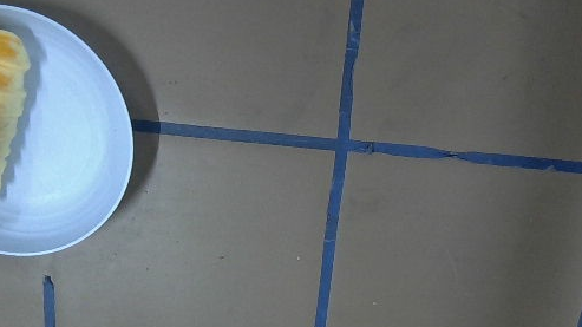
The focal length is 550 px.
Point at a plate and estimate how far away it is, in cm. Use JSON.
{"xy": [70, 158], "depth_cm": 46.4}
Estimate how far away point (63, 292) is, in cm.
49.9
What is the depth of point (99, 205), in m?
0.46
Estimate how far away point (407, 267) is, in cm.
48.9
